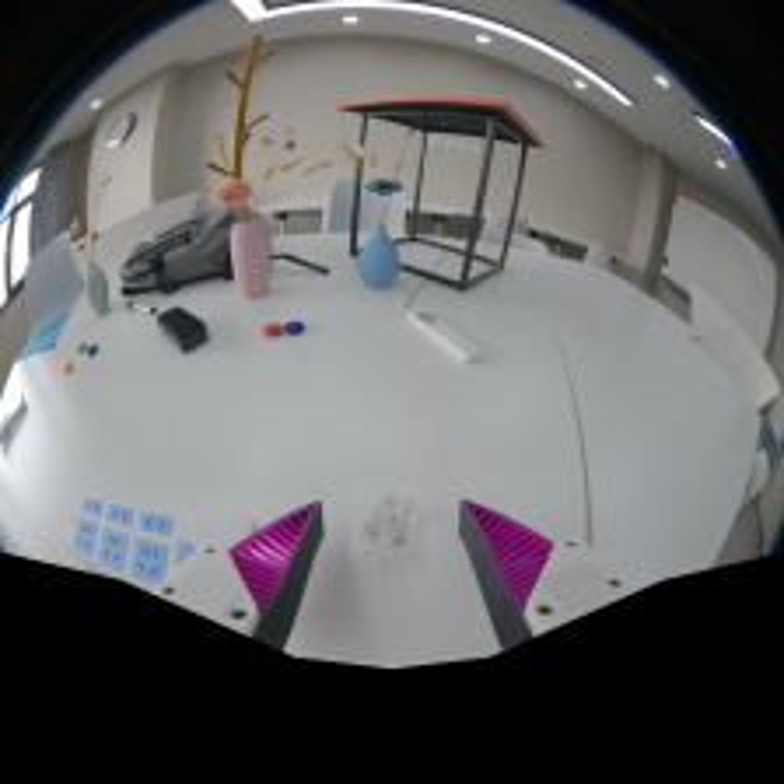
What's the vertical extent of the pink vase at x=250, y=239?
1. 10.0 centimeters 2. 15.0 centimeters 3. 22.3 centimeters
2
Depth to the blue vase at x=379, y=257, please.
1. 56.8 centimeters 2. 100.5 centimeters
1
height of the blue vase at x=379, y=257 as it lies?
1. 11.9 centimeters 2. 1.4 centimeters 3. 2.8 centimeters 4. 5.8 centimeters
1
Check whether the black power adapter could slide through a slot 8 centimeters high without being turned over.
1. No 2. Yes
2
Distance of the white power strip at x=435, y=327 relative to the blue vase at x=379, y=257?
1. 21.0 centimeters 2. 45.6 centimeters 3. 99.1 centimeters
1
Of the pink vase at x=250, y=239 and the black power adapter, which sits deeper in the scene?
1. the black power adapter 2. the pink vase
2
